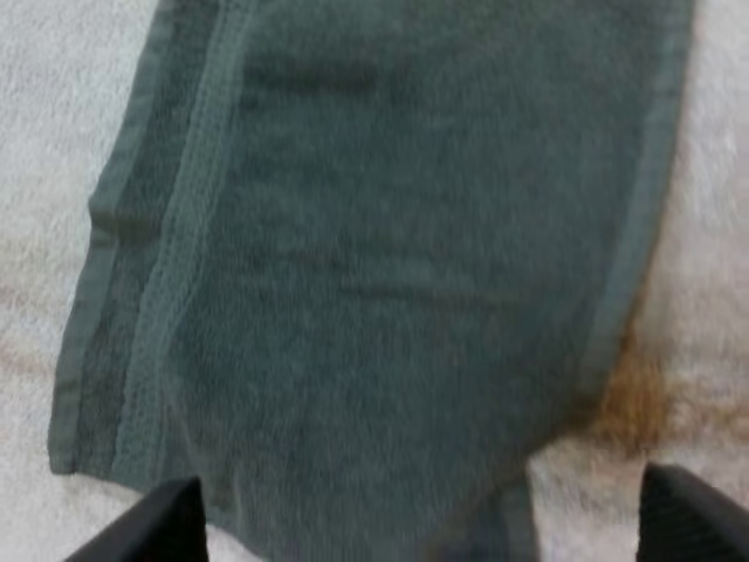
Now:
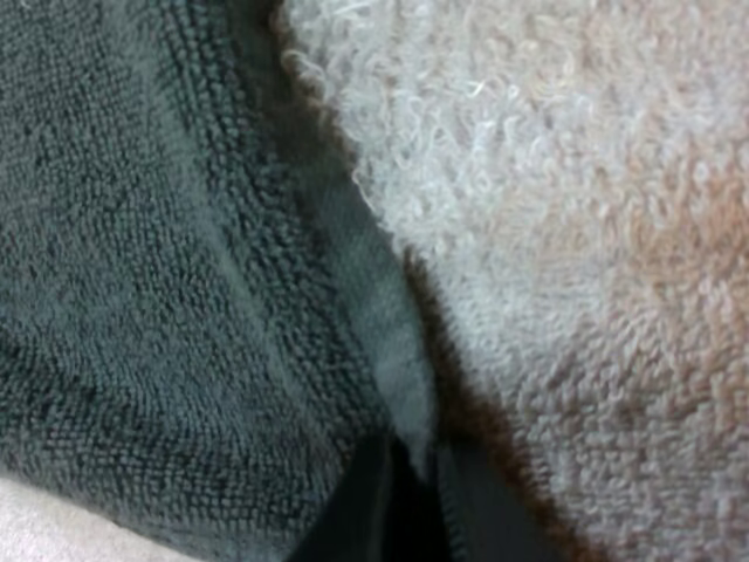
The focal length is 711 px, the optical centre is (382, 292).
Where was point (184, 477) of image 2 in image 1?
out of view
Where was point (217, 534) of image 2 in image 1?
out of view
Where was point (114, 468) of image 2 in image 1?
out of view
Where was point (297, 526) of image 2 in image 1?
out of view
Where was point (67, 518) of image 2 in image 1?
out of view
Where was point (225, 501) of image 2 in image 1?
out of view
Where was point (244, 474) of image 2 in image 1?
out of view
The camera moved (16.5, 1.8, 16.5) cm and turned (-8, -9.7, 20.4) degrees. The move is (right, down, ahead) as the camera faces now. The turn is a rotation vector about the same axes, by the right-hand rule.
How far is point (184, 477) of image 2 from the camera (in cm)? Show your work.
Match in image 1: out of view, so can't triangulate
Depth ~ 14.4 cm
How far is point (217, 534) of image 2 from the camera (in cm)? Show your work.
Match in image 1: out of view, so can't triangulate
Depth ~ 13.9 cm
